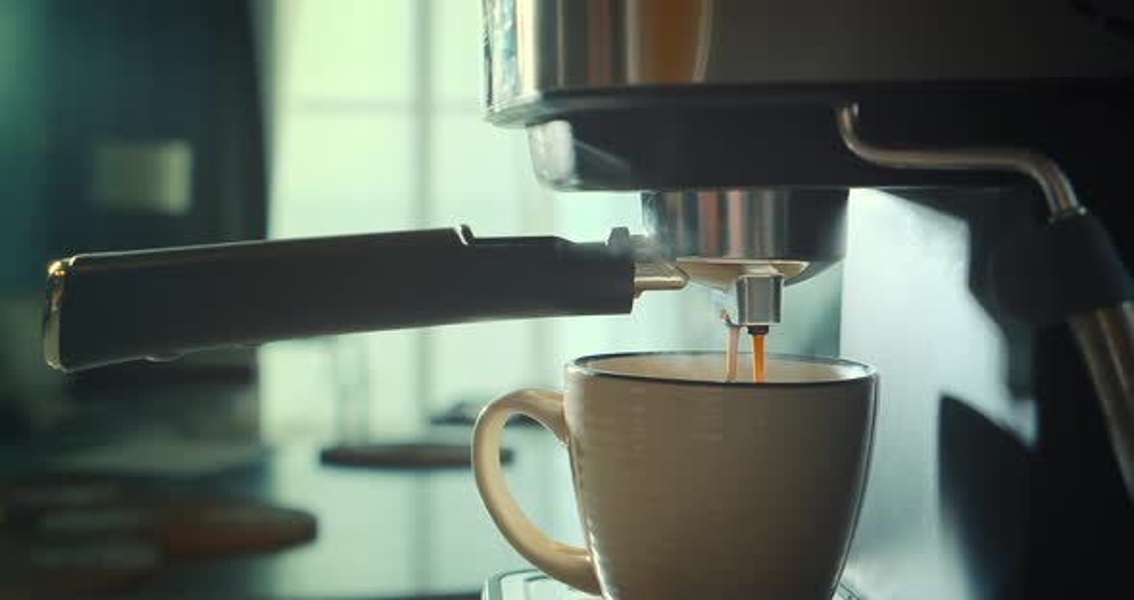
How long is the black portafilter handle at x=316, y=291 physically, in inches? About 5.7 inches.
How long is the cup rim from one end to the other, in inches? About 3.3 inches.
